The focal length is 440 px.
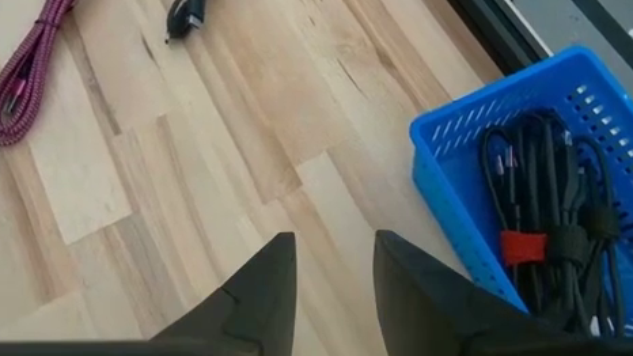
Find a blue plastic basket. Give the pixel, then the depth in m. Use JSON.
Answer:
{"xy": [572, 211], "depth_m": 0.228}

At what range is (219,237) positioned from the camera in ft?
0.832

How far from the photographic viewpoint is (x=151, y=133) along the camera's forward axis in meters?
0.270

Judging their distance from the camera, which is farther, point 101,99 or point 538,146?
point 101,99

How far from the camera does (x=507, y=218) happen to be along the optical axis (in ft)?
0.808

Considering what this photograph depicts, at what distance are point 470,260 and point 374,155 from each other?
0.083 meters

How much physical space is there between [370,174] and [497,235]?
0.266 ft

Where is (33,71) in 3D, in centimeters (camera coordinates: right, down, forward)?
(-17.9, -6.7, 26.8)

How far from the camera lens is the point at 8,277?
23.8cm

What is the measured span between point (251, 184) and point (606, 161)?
0.198 metres

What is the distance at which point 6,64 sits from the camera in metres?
0.279

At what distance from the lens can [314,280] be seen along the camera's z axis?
0.249m

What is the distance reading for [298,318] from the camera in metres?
0.243

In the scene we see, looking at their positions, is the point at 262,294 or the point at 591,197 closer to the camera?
the point at 262,294

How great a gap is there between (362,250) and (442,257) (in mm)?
47

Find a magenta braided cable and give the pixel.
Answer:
(37, 42)

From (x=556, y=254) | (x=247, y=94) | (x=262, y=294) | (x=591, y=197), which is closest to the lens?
(x=262, y=294)

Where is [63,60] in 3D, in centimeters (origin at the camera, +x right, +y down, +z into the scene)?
(-16.8, -7.8, 28.2)

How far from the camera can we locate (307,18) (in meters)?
0.304
